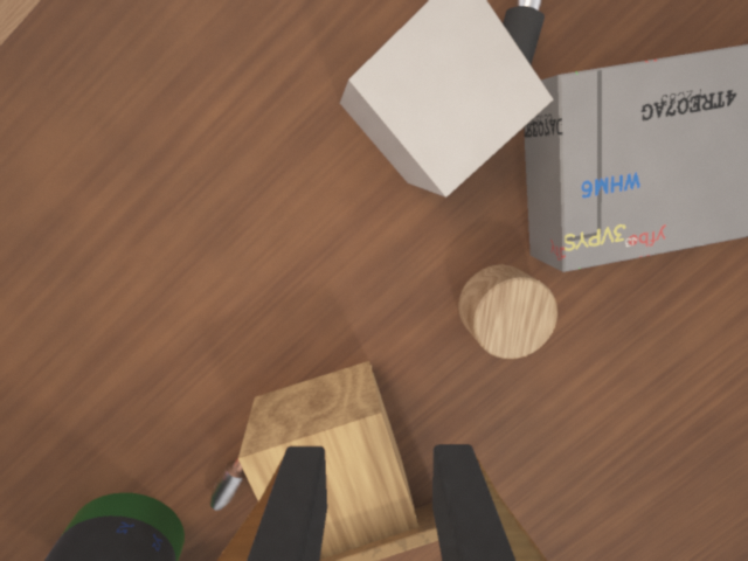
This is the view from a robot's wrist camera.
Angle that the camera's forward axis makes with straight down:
18 deg
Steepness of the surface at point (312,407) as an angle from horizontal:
90 deg
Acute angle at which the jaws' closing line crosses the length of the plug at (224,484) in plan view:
59 deg
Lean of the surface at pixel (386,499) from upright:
90 deg
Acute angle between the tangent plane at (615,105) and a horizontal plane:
0 deg
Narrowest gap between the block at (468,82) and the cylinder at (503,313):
55mm
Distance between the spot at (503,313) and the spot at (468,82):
103mm
